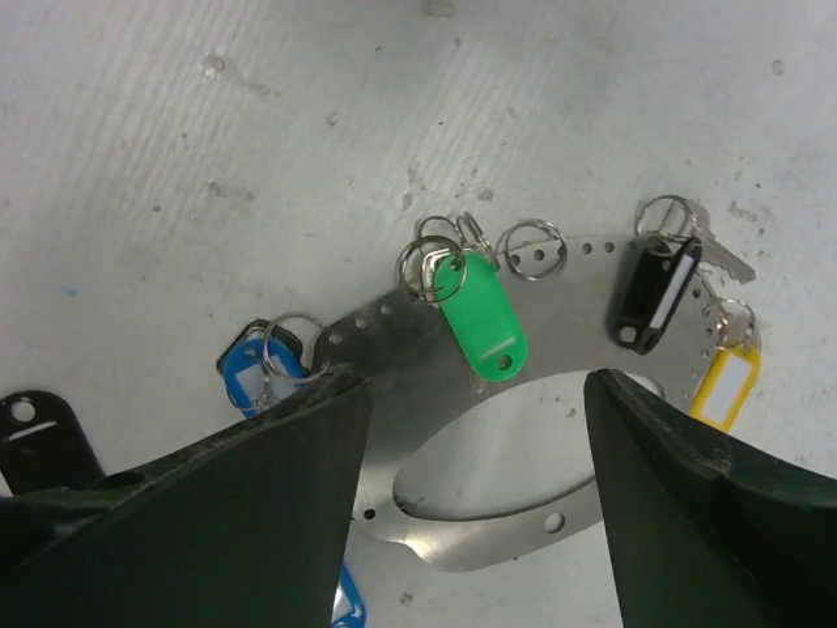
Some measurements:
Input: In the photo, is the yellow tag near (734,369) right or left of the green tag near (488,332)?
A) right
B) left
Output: A) right
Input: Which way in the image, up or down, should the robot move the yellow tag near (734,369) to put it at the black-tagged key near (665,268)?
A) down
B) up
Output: B) up
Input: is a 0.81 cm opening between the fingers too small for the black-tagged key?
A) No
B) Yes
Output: B) Yes
